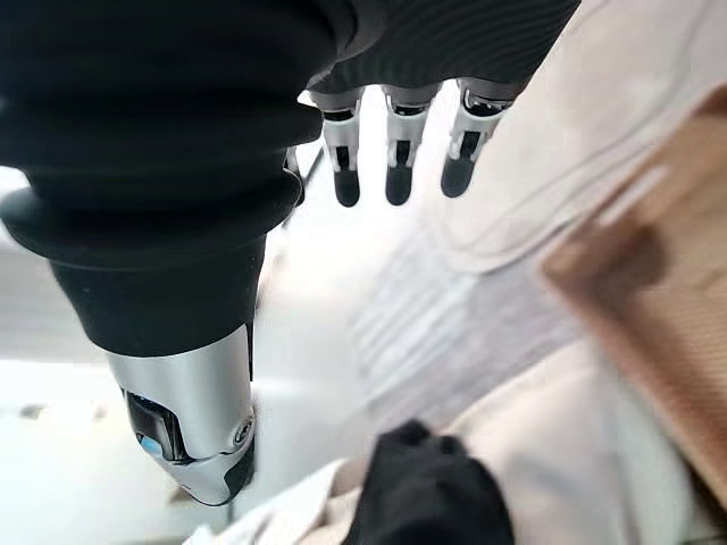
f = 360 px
farther object (point (474,421) | point (248,349)) = point (474,421)
excess range of point (546,330) relative to point (700,338) (metres) = 0.279
point (542,302) camera distance (metres) = 0.698
far object point (670,316) vs point (578,183) = point (578,183)
point (248,349)–point (578,183) distance (metres) = 0.779
distance point (542,302) to point (474,421) (metres) = 0.340
distance between point (546,330) and point (700,338) (metres) = 0.281
